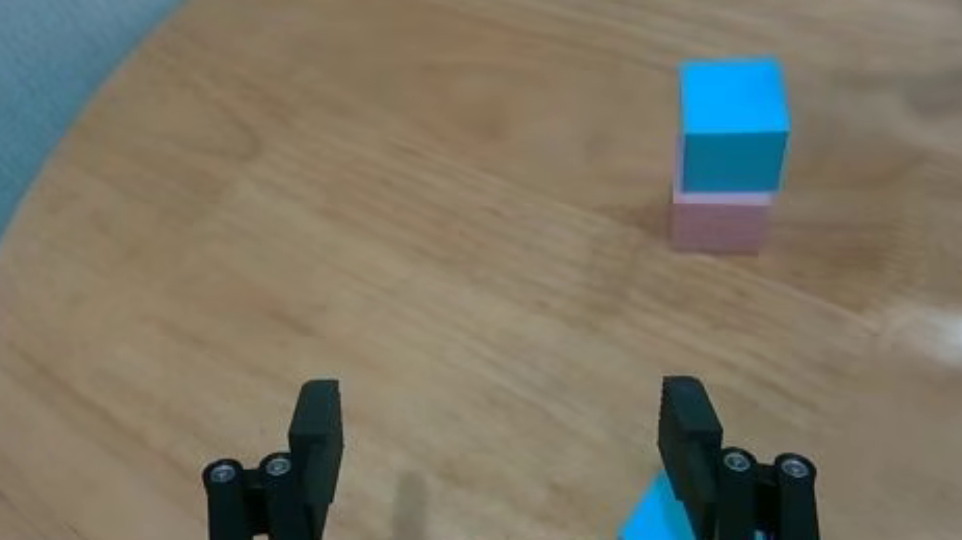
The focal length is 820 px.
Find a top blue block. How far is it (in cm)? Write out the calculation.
Location: (730, 96)
Edge pixels: (680, 98), (784, 95)
Span in the image = sqrt((784 - 680)**2 + (98 - 95)**2) = 104 px
Physical span ~ 3.0 cm
Distance from the camera = focal length * physical span / span in the image = 820 * 3.0 / 104 = 23.7 cm
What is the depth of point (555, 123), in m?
0.33
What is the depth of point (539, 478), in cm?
24.9
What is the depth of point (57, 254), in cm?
34.1
